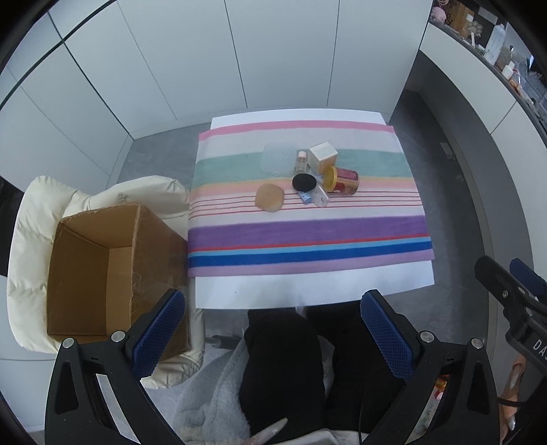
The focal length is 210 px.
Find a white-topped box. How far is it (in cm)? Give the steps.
Position in the image: (323, 156)
Edges: (313, 146), (329, 166)
Size in the image = sqrt((329 - 313)**2 + (166 - 146)**2) = 26 px
Actual size ~ 5.5 cm
Distance from the camera = focal length * actual size / size in the image = 210 * 5.5 / 26 = 44.4 cm
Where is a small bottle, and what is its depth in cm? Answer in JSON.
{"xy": [302, 161], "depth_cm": 47.3}
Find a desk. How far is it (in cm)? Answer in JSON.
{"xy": [307, 291], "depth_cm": 40.3}
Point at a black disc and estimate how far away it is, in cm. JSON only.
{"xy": [303, 182], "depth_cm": 45.1}
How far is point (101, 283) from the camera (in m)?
0.441
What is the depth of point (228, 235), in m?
0.450
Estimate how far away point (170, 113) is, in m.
1.062
